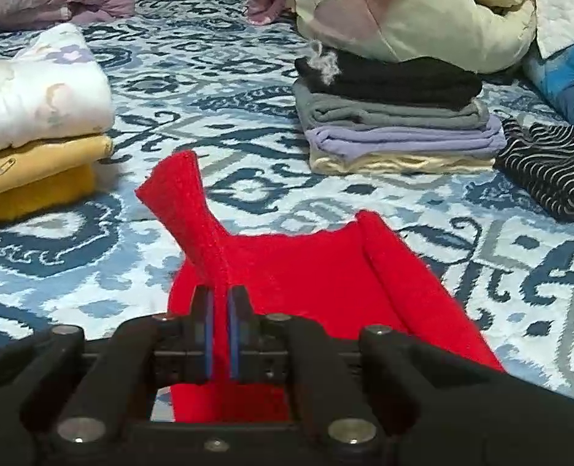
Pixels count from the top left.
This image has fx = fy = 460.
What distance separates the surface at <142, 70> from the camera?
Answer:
78.3 cm.
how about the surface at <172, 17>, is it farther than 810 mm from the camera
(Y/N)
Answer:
Y.
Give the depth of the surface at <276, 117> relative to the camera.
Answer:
64.8 cm.
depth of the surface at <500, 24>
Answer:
84.6 cm.
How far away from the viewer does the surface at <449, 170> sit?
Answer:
57.5 cm.
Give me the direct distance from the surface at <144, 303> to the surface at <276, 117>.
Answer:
39.4 cm.
